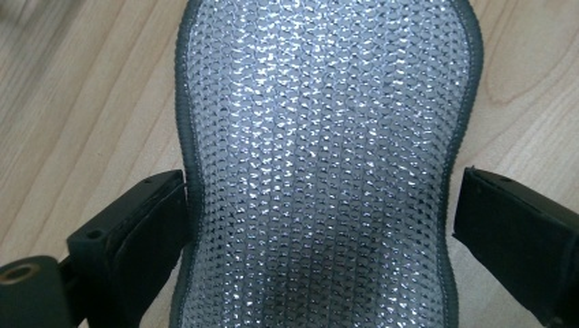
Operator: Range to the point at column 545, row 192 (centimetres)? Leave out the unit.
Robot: 10.5
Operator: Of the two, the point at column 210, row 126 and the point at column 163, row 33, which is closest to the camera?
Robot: point at column 210, row 126
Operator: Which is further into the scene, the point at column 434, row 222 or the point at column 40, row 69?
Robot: point at column 40, row 69
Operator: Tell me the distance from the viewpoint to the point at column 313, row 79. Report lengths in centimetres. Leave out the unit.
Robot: 7.8
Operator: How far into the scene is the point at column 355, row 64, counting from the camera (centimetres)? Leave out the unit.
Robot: 7.7
